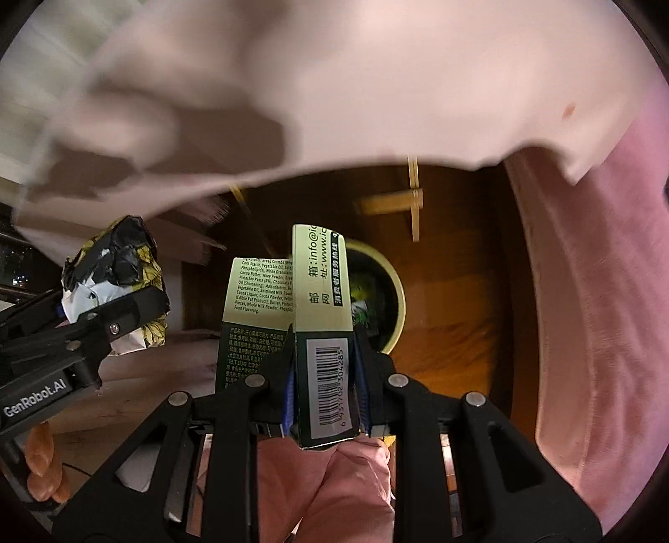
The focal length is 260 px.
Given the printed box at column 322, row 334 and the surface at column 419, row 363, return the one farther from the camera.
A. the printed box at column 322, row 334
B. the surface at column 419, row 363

B

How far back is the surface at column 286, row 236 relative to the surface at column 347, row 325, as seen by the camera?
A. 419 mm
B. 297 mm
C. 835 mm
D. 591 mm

D

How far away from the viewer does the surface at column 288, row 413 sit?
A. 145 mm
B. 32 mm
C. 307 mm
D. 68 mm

D

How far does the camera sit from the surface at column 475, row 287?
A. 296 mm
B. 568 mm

B

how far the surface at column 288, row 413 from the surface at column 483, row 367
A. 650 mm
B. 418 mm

A

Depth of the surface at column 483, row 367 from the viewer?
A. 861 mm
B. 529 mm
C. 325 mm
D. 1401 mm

B

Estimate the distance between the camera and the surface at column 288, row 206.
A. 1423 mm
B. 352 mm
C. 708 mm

C

